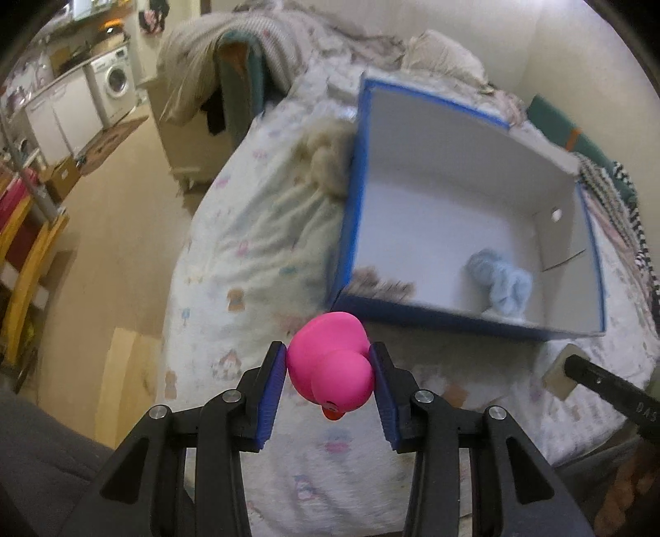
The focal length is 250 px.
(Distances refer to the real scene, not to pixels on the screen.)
Distance from the point at (378, 204) to the point at (315, 467)?
0.304 metres.
Find a patterned bedspread. Give the pixel, then the depth in metres. Don't guess: give "None" if it isn't shown.
(248, 256), 0.286 metres
Between the point at (505, 340) and the point at (131, 192), what's the distance?
1.593 metres.
